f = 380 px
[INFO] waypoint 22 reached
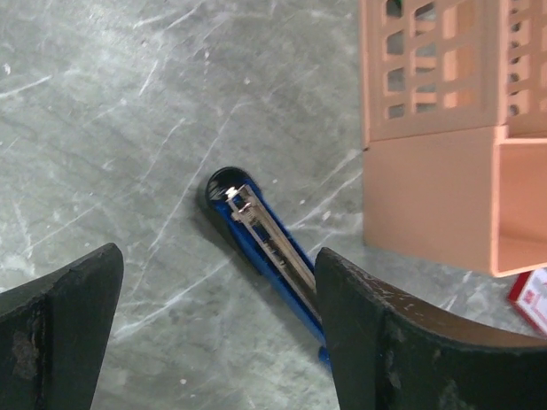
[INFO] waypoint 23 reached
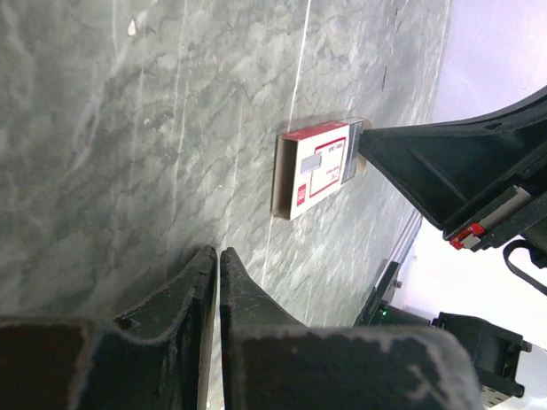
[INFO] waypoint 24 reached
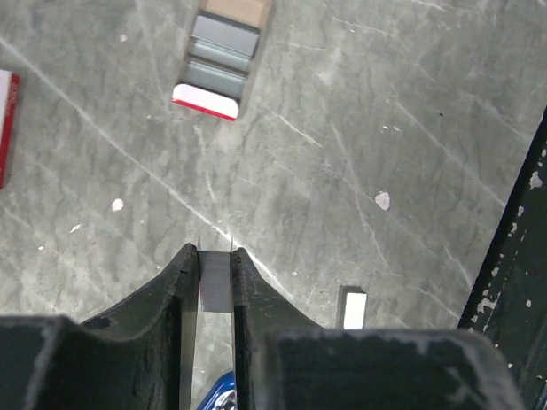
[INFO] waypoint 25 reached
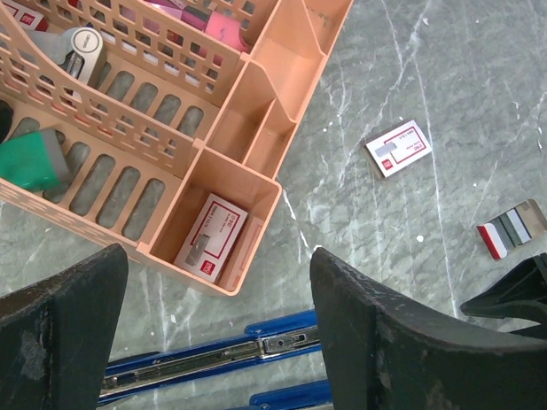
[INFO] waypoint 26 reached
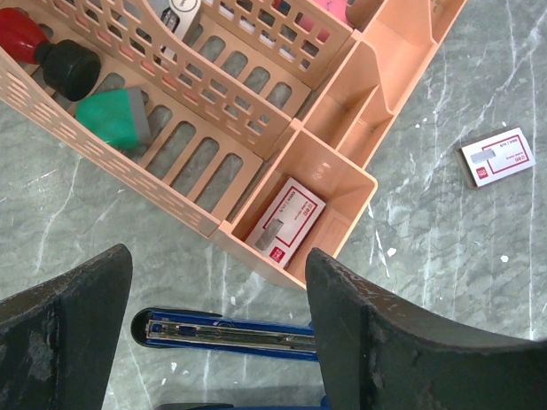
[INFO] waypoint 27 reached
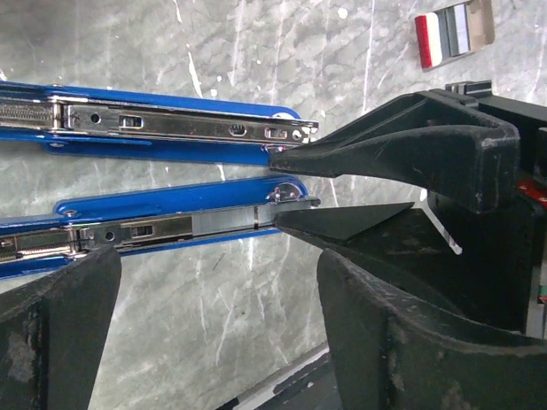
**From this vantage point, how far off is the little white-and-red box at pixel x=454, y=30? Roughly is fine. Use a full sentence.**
The little white-and-red box at pixel x=454, y=30 lies at roughly 12 inches from the camera.

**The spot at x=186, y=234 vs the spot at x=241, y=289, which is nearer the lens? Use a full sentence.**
The spot at x=186, y=234 and the spot at x=241, y=289 differ in depth, and the closer of them is the spot at x=186, y=234.

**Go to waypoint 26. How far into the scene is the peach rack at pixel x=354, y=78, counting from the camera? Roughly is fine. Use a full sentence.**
The scene depth at the peach rack at pixel x=354, y=78 is 12 inches.

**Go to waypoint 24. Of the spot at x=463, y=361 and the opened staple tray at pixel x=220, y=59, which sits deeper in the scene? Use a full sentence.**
Seen from the camera, of the spot at x=463, y=361 and the opened staple tray at pixel x=220, y=59 the further one is the opened staple tray at pixel x=220, y=59.

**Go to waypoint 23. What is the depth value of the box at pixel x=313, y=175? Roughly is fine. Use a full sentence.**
The distance between the lens and the box at pixel x=313, y=175 is 8 inches.

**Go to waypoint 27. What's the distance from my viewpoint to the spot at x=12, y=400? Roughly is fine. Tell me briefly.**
The spot at x=12, y=400 sits 3 inches from the camera.

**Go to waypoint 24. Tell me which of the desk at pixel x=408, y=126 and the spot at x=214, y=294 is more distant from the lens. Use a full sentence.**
Between the spot at x=214, y=294 and the desk at pixel x=408, y=126, the one that lies farther from the camera is the desk at pixel x=408, y=126.

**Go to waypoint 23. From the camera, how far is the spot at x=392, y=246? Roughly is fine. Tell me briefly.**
The spot at x=392, y=246 is at a depth of 21 inches.

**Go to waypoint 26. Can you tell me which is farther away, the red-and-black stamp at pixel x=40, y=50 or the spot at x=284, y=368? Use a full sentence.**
Comparing the spot at x=284, y=368 and the red-and-black stamp at pixel x=40, y=50, the more distant object is the spot at x=284, y=368.

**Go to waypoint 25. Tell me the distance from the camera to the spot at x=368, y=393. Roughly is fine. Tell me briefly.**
The spot at x=368, y=393 sits 3 inches from the camera.

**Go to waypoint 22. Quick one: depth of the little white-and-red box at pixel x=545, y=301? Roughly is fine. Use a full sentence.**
The estimated depth of the little white-and-red box at pixel x=545, y=301 from the camera is 14 inches.

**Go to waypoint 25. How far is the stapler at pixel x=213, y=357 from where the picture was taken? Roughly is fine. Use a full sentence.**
The camera is separated from the stapler at pixel x=213, y=357 by 11 inches.

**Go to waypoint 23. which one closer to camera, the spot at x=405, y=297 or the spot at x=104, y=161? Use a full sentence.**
Depth-wise, of the spot at x=405, y=297 and the spot at x=104, y=161, the nearer is the spot at x=104, y=161.

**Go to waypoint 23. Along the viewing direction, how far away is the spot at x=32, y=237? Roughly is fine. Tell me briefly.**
The scene depth at the spot at x=32, y=237 is 3 inches.

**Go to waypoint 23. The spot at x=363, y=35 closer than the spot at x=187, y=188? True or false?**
False.

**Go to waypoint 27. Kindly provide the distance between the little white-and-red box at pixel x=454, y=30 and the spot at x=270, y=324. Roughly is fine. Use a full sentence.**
The direct distance between the little white-and-red box at pixel x=454, y=30 and the spot at x=270, y=324 works out to 10 inches.

